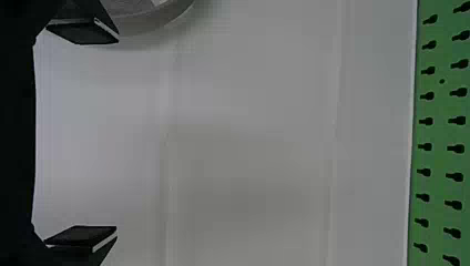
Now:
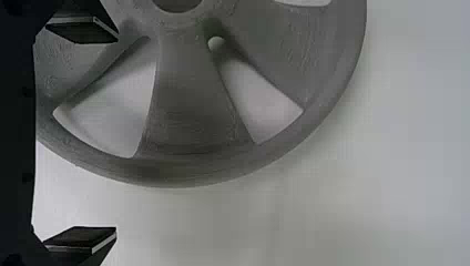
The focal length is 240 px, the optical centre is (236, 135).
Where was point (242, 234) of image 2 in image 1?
[159, 74]
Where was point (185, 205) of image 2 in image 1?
[117, 57]
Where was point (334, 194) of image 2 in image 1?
[213, 48]
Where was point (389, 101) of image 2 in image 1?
out of view
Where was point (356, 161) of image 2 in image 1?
[225, 28]
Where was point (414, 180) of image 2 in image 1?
[258, 39]
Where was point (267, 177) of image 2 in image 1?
[171, 38]
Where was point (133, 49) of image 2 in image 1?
out of view
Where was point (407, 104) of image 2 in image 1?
out of view
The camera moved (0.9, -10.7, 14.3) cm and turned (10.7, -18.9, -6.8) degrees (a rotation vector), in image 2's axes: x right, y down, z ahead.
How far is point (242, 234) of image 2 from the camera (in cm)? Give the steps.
Same point in image 1: (159, 74)
Lens distortion: small
Without the rotation = (159, 74) rotated by (-10.7, 18.9, 6.8) degrees = (246, 118)
Parallax in y = 118 − 234 = -116 px
Pixels from centre = 118 − 135 = -17 px
Depth = (focal length × move down − pixels from centre × move ahead) ÷ parallax = (240 × (-10.7) − (-17) × 14.3) ÷ (-116) = (-2568 − (-243.1)) ÷ (-116) = -2324.9 ÷ (-116) = 20.0 cm
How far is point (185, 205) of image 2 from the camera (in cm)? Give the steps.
Same point in image 1: (117, 57)
Lens distortion: small
Without the rotation = (117, 57) rotated by (-10.7, 18.9, 6.8) degrees = (213, 102)
Parallax in y = 102 − 205 = -103 px
Pixels from centre = 102 − 135 = -33 px
Depth = (focal length × move down − pixels from centre × move ahead) ÷ parallax = (240 × (-10.7) − (-33) × 14.3) ÷ (-103) = (-2568 − (-471.9)) ÷ (-103) = -2096.1 ÷ (-103) = 20.4 cm
